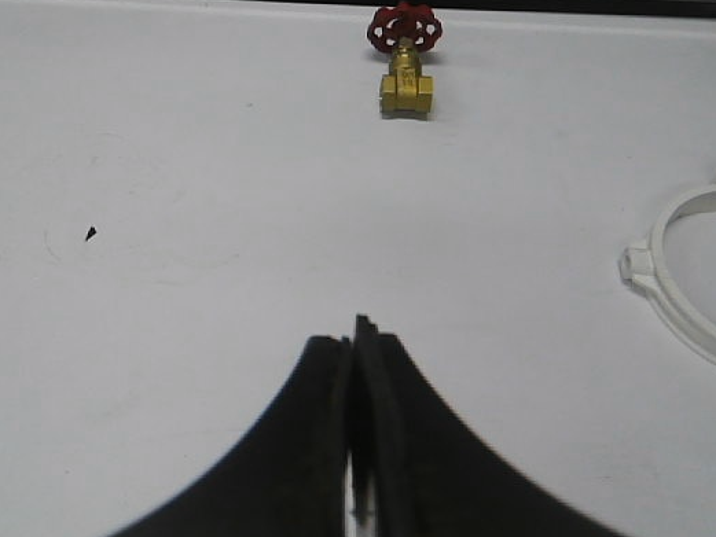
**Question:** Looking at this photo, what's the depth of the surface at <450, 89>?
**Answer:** ~47.3 cm

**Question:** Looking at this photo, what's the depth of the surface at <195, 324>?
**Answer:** ~36.3 cm

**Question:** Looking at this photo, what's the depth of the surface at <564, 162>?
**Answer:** ~44.0 cm

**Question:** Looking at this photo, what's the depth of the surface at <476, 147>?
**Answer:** ~44.4 cm

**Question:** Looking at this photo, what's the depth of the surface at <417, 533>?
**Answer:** ~6.6 cm

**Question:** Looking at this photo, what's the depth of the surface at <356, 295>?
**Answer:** ~37.8 cm

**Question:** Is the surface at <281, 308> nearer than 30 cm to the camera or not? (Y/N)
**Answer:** N

